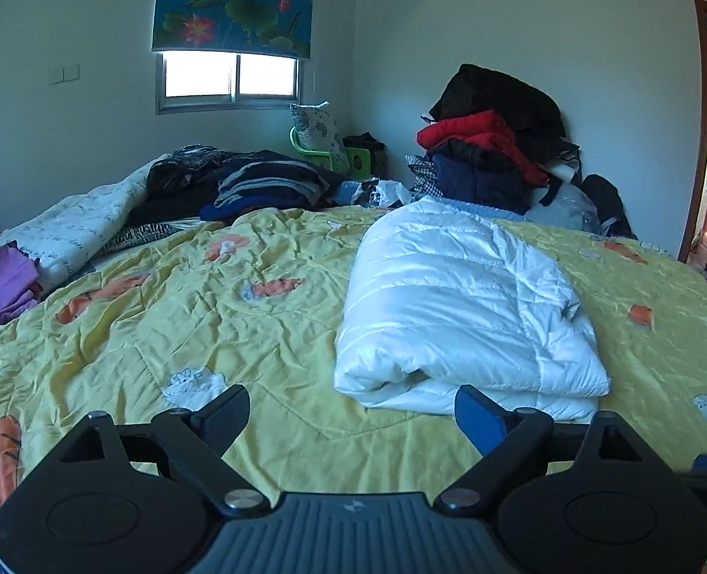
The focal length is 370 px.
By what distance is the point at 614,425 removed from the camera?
7.6 cm

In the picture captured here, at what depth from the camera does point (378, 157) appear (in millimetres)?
2713

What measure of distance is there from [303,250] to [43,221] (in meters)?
0.880

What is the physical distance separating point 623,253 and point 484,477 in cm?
96.8

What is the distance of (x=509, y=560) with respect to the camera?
0.041m

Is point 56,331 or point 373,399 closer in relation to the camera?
point 373,399

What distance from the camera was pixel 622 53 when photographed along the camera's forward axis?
1450 mm

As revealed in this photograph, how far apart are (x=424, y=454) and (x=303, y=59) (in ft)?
9.228

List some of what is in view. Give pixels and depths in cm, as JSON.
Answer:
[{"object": "folded white jacket", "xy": [461, 313], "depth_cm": 31.2}, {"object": "yellow quilt", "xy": [184, 318], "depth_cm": 43.4}]

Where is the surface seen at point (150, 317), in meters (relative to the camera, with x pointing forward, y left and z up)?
(0.444, 0.271, -0.038)

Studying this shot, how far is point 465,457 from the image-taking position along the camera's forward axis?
0.267 meters

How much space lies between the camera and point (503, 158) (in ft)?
5.332

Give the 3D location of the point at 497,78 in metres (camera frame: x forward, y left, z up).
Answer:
(1.698, -0.785, 1.151)

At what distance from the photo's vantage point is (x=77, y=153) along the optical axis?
1.481m

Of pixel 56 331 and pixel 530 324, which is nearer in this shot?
pixel 530 324

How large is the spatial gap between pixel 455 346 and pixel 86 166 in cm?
209.5

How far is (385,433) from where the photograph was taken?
29.1 cm
